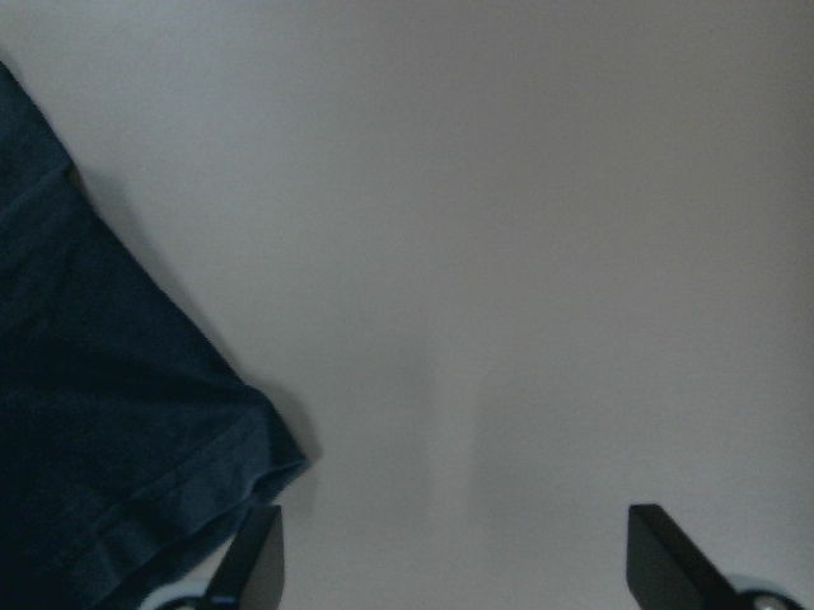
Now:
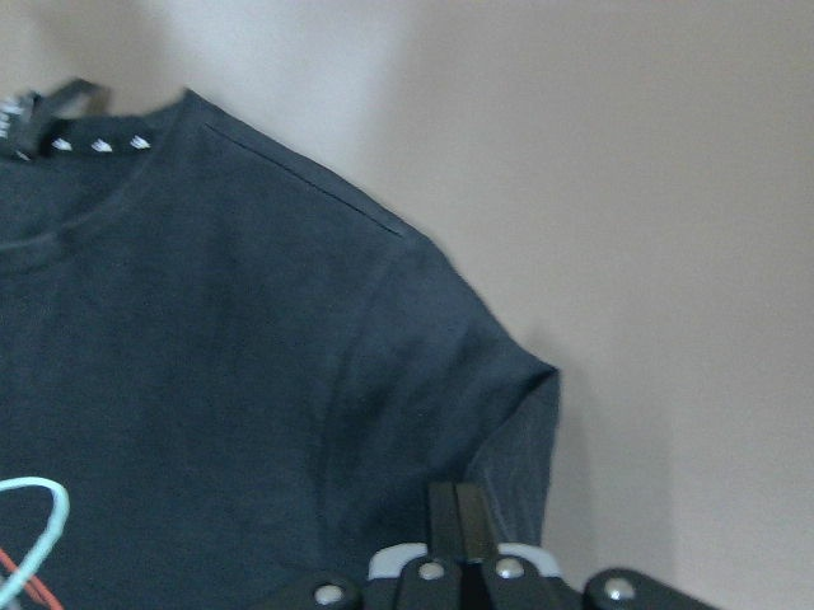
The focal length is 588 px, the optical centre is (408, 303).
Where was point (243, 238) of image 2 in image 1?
out of view
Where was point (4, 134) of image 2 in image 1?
out of view
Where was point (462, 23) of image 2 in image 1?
out of view
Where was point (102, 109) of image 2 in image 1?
out of view
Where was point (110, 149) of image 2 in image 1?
out of view
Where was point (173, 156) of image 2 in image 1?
out of view
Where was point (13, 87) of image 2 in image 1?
out of view
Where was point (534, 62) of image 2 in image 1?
out of view
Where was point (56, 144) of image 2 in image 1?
out of view
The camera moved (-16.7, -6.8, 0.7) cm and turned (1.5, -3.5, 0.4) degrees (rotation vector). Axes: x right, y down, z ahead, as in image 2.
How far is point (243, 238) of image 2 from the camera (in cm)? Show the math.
Same point in image 1: out of view, so can't triangulate
Estimated depth ≈ 29.4 cm
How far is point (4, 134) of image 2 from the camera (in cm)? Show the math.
Same point in image 1: out of view, so can't triangulate
Estimated depth ≈ 31.0 cm
